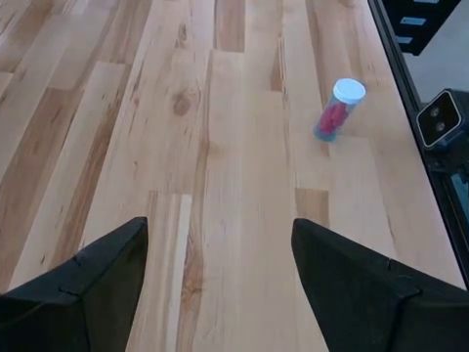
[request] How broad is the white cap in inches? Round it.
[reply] 1 inch
